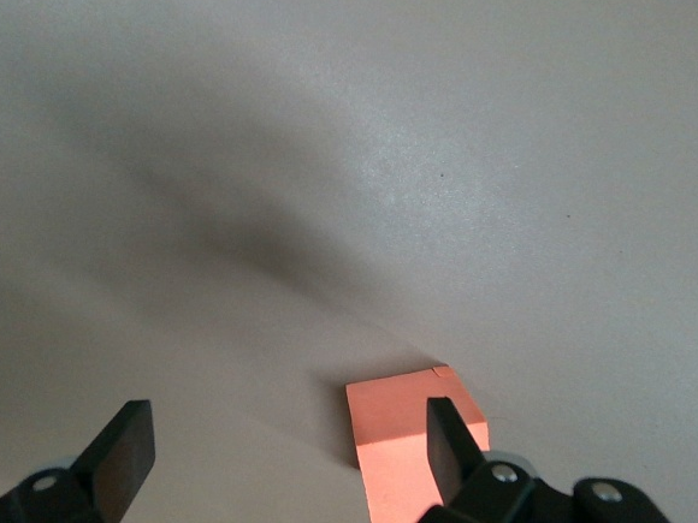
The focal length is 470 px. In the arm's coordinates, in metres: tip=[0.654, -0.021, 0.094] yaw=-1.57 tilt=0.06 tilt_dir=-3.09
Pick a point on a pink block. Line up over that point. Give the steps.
Pink block: pixel (386, 408)
Spot straight below the gripper: (299, 311)
Error right in the picture ~ 0.045 m
Error up in the picture ~ -0.042 m
Picture right, in the arm's axes = (cos(yaw), sin(yaw)) = (cos(-1.57), sin(-1.57)) = (0.001, -1.000)
Picture up, in the arm's axes = (-sin(yaw), cos(yaw)) = (1.000, 0.001)
Move = error right * picture right + error up * picture up = 0.045 * (0.001, -1.000) + (-0.042) * (1.000, 0.001) = (-0.042, -0.045) m
Goal = tip + move = (0.654, -0.021) + (-0.042, -0.045) = (0.612, -0.066) m
Distance to move = sqrt((-0.042)**2 + (-0.045)**2) = 0.062 m
Lined up before moving (within 0.02 m)? 0.062 >= 0.02, so no
